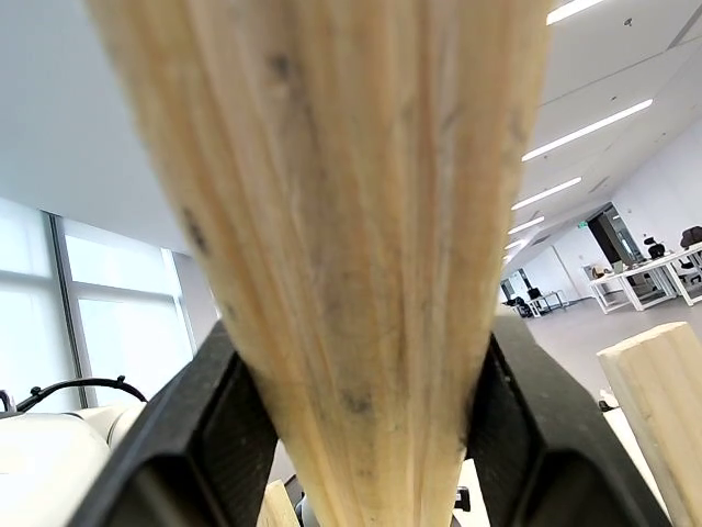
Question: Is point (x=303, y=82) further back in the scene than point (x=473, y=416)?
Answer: Nope

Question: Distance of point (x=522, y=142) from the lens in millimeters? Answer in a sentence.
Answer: The depth is 45 mm.

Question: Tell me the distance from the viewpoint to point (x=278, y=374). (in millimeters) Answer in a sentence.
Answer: It's roughly 60 mm from the lens.

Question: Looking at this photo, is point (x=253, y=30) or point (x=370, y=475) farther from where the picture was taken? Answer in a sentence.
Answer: It would be point (x=370, y=475).

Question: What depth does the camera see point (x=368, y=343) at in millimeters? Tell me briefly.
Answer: 55 mm from the camera.

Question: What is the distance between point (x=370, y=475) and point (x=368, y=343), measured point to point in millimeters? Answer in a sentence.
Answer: That's roughly 37 mm.

